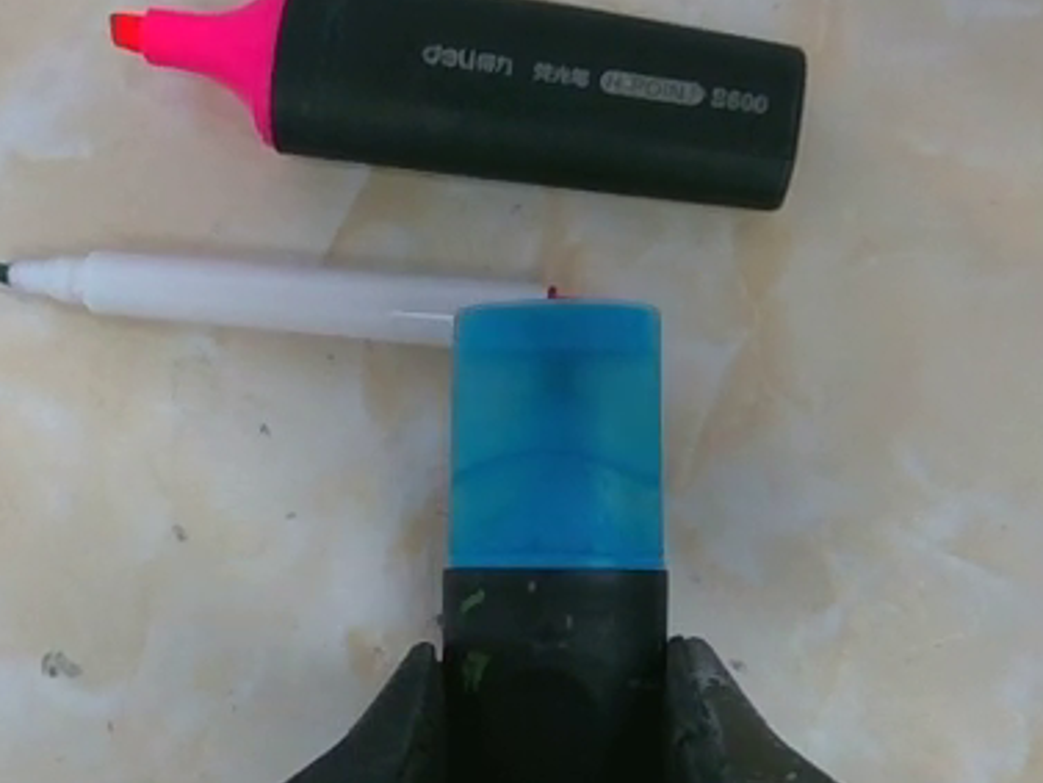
Q: Width of the light blue cap @ (551, 361) please. Tell me briefly.
A: Approximately 1.0 in.
Q: Estimate the distance from the camera to the light blue cap @ (551, 361). Tell me briefly.
A: Somewhere near 5.5 in.
